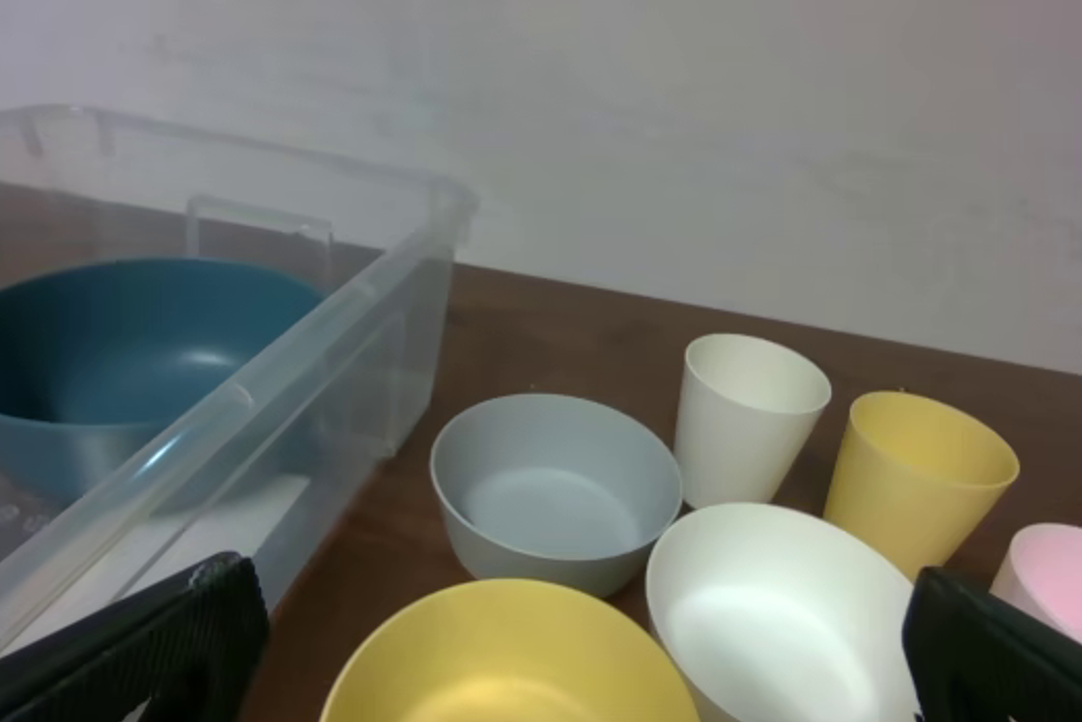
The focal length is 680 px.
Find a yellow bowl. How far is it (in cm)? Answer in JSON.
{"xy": [508, 664], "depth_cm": 26.2}
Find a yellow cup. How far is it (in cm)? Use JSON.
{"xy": [900, 515], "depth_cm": 30.6}
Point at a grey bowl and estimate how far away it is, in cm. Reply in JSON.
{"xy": [554, 474], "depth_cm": 38.0}
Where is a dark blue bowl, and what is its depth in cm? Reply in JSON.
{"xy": [79, 355], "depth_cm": 35.2}
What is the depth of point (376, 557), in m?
0.317
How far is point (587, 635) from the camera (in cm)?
25.2
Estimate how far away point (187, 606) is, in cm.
7.8
